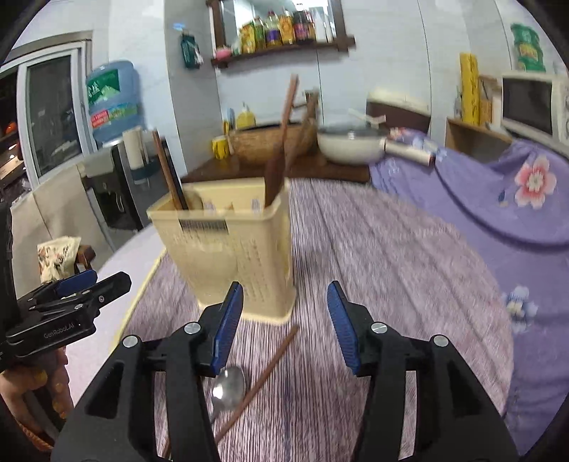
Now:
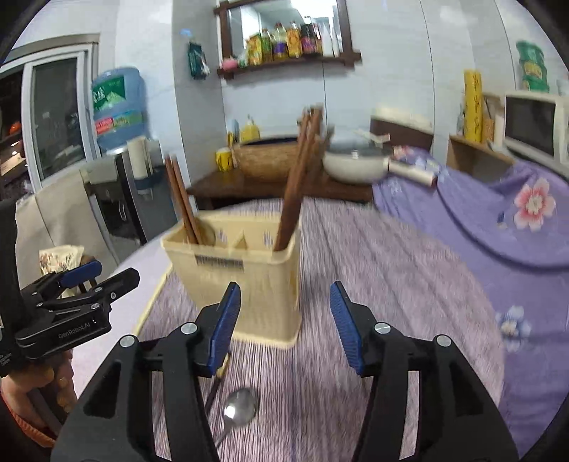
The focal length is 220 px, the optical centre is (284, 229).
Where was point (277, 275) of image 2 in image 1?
[263, 235]
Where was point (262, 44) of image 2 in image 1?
[255, 32]
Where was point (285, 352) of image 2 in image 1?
[279, 329]
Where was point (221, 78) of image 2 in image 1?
[215, 68]
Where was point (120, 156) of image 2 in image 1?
[116, 148]
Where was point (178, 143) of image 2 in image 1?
[174, 133]
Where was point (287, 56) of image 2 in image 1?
[280, 43]
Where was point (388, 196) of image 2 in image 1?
[385, 176]
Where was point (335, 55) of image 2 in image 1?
[328, 40]
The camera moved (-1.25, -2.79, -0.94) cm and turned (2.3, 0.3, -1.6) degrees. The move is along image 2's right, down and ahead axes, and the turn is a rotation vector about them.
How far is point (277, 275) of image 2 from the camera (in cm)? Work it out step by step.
In image 1: (263, 235)
Lens distortion: small
With the camera's turn undone = (263, 235) rotated by (-2.3, -0.3, 1.6) degrees = (262, 243)
Disparity in y = 243 - 275 = -32 px
Pixels from centre = 243 - 229 = 14 px
Depth = (focal length · move down - pixels from centre · move ahead) / disparity = (220 · (-2.79) - 14 · (-0.94)) / (-32) = (-613.8 - (-13.16)) / (-32) = -600.64 / (-32) = 18.8 cm
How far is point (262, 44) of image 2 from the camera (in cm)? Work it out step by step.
In image 1: (255, 32)
Lens distortion: too large to triangulate
Depth ≈ 81.2 cm
